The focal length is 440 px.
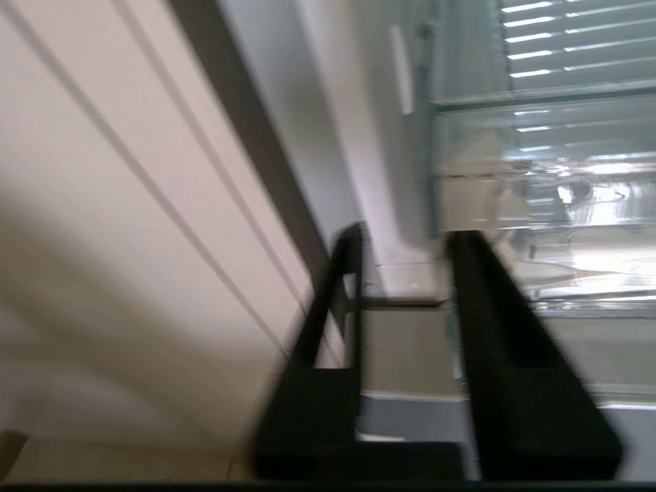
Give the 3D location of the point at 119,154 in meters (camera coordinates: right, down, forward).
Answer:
(-0.121, -0.054, 0.275)

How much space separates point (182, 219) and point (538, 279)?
9.33 inches

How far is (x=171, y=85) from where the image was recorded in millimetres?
226

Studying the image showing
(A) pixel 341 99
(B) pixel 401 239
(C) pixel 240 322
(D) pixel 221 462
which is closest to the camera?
(A) pixel 341 99

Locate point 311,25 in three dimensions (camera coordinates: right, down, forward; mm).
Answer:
(-6, -83, 170)

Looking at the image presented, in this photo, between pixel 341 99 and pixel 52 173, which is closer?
pixel 341 99

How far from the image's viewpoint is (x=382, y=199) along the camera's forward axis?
0.249 m

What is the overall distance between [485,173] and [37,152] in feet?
0.876

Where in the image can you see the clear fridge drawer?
(614, 178)

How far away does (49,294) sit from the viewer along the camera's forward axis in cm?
46.1

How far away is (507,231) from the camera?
25.2cm

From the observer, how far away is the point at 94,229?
1.147 feet

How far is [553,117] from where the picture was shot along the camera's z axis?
0.739ft

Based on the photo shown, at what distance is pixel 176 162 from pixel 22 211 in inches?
6.02

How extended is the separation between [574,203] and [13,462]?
148.5 centimetres

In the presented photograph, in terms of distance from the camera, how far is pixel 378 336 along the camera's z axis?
0.299 metres

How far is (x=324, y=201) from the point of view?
0.251 metres
